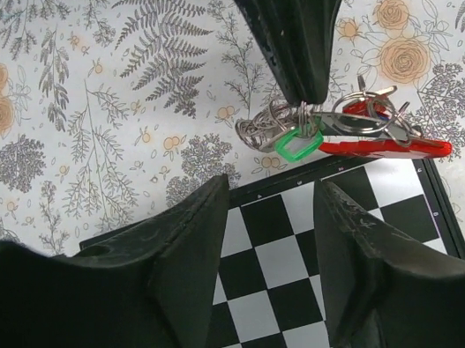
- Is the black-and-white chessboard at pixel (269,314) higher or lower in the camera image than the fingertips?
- In the camera image, the black-and-white chessboard at pixel (269,314) appears lower than the fingertips.
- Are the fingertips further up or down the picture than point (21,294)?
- In the picture, the fingertips appear further up.
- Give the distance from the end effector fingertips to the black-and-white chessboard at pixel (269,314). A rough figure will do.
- About 20 centimeters straight-line.
